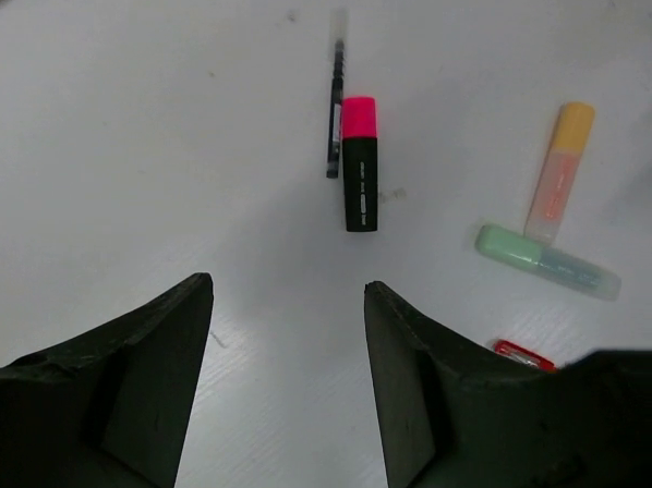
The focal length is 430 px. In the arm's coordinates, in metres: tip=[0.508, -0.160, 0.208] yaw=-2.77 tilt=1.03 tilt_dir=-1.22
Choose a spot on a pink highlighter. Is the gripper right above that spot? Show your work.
Pink highlighter: pixel (576, 120)
Going straight down, the gripper lands at: (285, 295)
Offset right in the image ≈ 0.230 m
Offset up in the image ≈ 0.141 m
Image right, in the arm's axes = (cos(yaw), sin(yaw)) = (cos(-2.77), sin(-2.77)) = (-0.932, -0.363)
Image up, in the arm's axes = (-sin(yaw), cos(yaw)) = (0.363, -0.932)
Move = offset right × image right + offset up × image up = 0.230 × (-0.932, -0.363) + 0.141 × (0.363, -0.932) = (-0.163, -0.215) m
New position = tip + move = (0.508, -0.160) + (-0.163, -0.215) = (0.345, -0.375) m
Length of the move = √((-0.163)² + (-0.215)²) = 0.270 m
Lined up (within 0.02 m)? 0.270 ≥ 0.02, so no
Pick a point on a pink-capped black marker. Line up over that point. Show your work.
Pink-capped black marker: pixel (360, 135)
Going straight down, the gripper lands at: (285, 295)
Offset right in the image ≈ 0.055 m
Offset up in the image ≈ 0.121 m
Image right, in the arm's axes = (cos(yaw), sin(yaw)) = (cos(-2.77), sin(-2.77)) = (-0.932, -0.363)
Image up, in the arm's axes = (-sin(yaw), cos(yaw)) = (0.363, -0.932)
Move = offset right × image right + offset up × image up = 0.055 × (-0.932, -0.363) + 0.121 × (0.363, -0.932) = (-0.007, -0.133) m
New position = tip + move = (0.508, -0.160) + (-0.007, -0.133) = (0.501, -0.293) m
Length of the move = √((-0.007)² + (-0.133)²) = 0.133 m
Lined up to begin with (within 0.02 m)? 0.133 ≥ 0.02, so no
